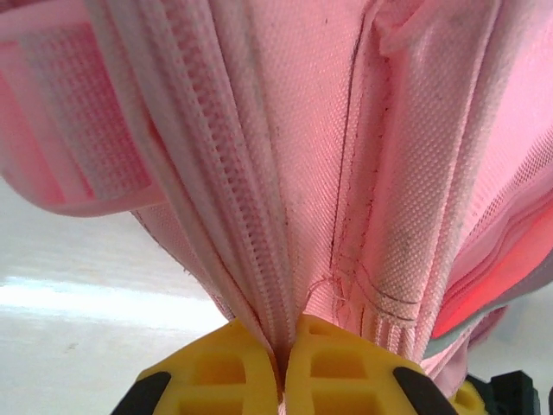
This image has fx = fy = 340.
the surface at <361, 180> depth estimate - 89 millimeters
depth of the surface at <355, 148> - 87 millimeters
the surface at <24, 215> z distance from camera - 146 millimeters
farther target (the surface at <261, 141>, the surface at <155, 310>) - the surface at <155, 310>
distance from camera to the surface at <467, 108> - 67 millimeters
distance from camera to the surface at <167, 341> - 192 millimeters
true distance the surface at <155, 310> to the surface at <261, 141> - 152 millimeters
